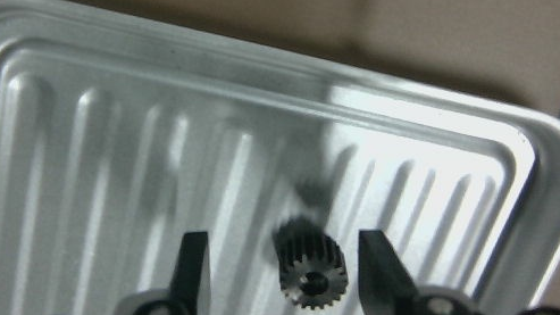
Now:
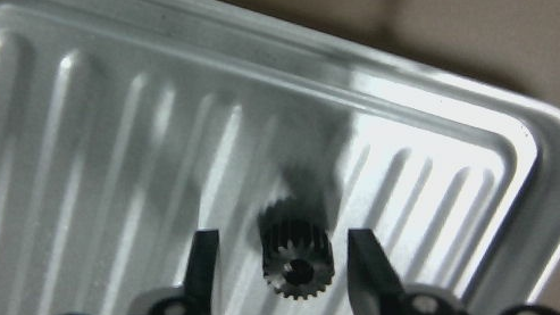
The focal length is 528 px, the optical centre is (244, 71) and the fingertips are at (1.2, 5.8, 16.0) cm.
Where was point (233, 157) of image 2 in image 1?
[246, 178]
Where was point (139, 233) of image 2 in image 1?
[160, 255]
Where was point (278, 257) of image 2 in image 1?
[294, 270]
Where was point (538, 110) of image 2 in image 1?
[533, 119]
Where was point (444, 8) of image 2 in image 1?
[436, 27]
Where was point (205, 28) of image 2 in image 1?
[212, 60]
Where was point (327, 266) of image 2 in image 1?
[341, 276]
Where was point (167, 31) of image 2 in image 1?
[177, 64]
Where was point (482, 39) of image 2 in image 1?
[475, 53]
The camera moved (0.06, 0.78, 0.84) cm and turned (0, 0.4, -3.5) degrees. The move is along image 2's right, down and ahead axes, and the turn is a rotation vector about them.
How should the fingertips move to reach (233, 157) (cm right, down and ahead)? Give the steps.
In image 1: (246, 178)
Lens distortion: small
Without the rotation = (246, 178) rotated by (0, -0.4, 3.5) degrees = (236, 178)
Shift in y = 178 - 157 = 21 px
Pixels from centre = 178 - 71 = 107 px
Depth = (focal length · move down - pixels from centre · move ahead) / shift = (528 · 0.78 - 107 · 0.84) / 21 = (411.84 - 89.88) / 21 = 321.96 / 21 = 15.3 cm
Right of the camera = (x - centre x) · depth / focal length = (233 - 244) · 15.3 / 528 = -0.3 cm
Down from the camera = (y - centre y) · depth / focal length = (157 - 71) · 15.3 / 528 = 2.5 cm
From the fingertips = (right, down, depth) - fingertips = (-0.3, 2.5, 15.3) - (1.2, 5.8, 16.0) = (-1.5, -3.3, -0.7) cm
Between the fingers? no
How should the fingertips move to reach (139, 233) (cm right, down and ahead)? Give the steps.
In image 1: (160, 255)
Lens distortion: small
Without the rotation = (160, 255) rotated by (0, -0.4, 3.5) degrees = (145, 250)
Shift in y = 250 - 233 = 17 px
Pixels from centre = 250 - 71 = 179 px
Depth = (focal length · move down - pixels from centre · move ahead) / shift = (528 · 0.78 - 179 · 0.84) / 17 = (411.84 - 150.36) / 17 = 261.48 / 17 = 15.4 cm
Right of the camera = (x - centre x) · depth / focal length = (139 - 244) · 15.4 / 528 = -3.1 cm
Down from the camera = (y - centre y) · depth / focal length = (233 - 71) · 15.4 / 528 = 4.7 cm
From the fingertips = (right, down, depth) - fingertips = (-3.1, 4.7, 15.4) - (1.2, 5.8, 16.0) = (-4.3, -1.1, -0.6) cm
Between the fingers? maybe
